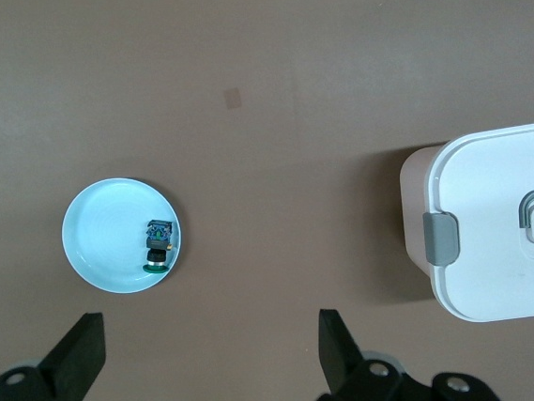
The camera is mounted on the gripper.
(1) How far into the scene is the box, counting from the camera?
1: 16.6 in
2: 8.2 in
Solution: 1: 16.6 in
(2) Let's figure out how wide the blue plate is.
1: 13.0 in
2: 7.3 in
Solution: 2: 7.3 in
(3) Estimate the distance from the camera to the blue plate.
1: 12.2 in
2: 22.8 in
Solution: 2: 22.8 in
